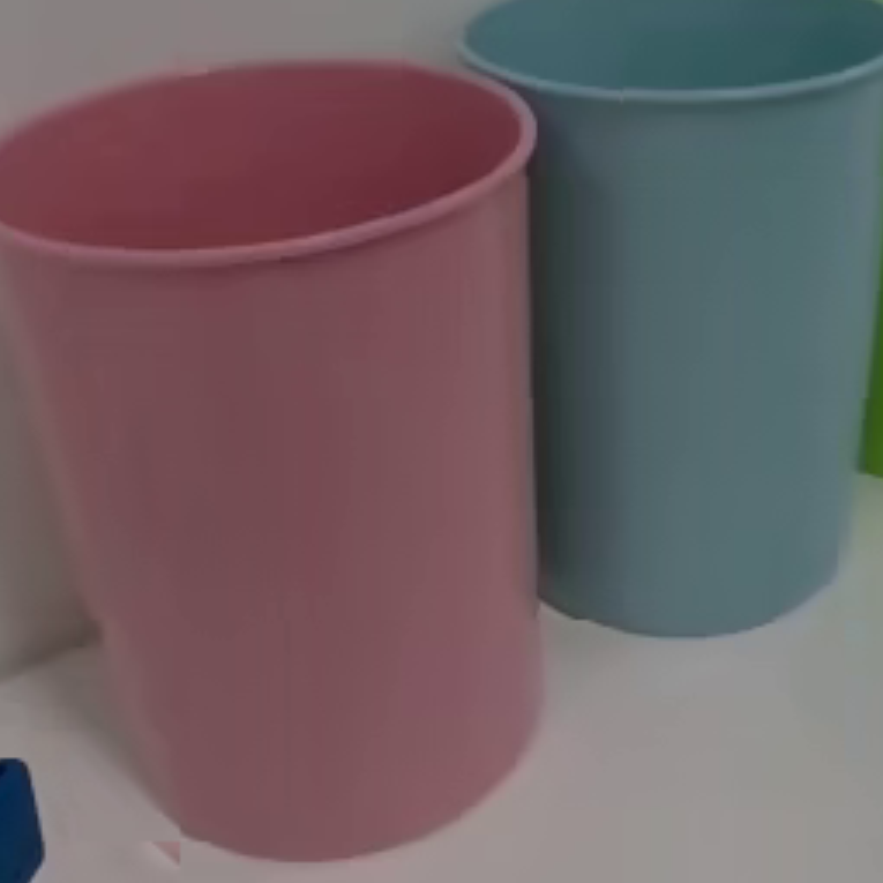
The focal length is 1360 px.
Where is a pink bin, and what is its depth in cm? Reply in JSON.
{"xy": [282, 393], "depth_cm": 35.7}
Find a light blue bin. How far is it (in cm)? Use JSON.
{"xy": [708, 202], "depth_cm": 44.1}
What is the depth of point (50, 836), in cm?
46.6
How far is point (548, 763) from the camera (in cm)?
48.6
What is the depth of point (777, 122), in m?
0.429
